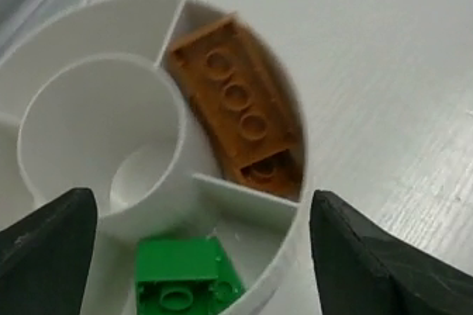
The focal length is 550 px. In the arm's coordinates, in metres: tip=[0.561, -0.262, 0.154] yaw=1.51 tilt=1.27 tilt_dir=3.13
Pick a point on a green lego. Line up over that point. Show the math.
Green lego: at (187, 281)
Where the gripper would land: (241, 257)
Gap right in the picture ≈ -0.018 m
Gap up in the picture ≈ -0.011 m
Picture right, in the arm's axes = (cos(yaw), sin(yaw)) = (cos(1.51), sin(1.51)) = (0.061, 0.998)
Picture up, in the arm's axes = (-sin(yaw), cos(yaw)) = (-0.998, 0.061)
Move = gap right × picture right + gap up × picture up = -0.018 × (0.061, 0.998) + (-0.011) × (-0.998, 0.061) = (0.010, -0.019) m
Target = tip + move = (0.561, -0.262) + (0.010, -0.019) = (0.571, -0.281) m
Length of the move = √(0.010² + (-0.019)²) = 0.021 m
Lined up before moving (within 0.02 m)? 0.021 ≥ 0.02, so no
